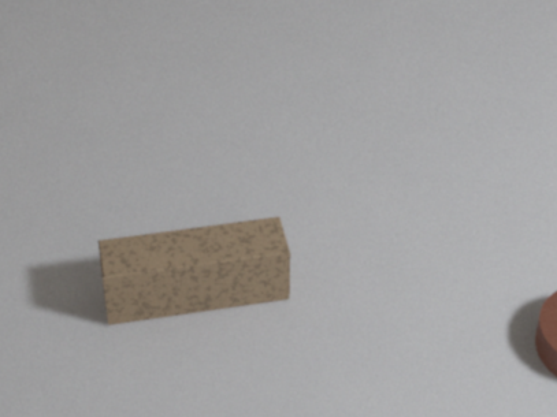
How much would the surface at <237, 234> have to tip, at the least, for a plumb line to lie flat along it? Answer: 90°
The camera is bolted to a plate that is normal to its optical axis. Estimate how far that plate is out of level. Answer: 47°
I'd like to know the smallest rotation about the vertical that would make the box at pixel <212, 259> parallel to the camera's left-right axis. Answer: 11°
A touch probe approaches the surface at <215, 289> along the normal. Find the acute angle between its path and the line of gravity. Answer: 90°
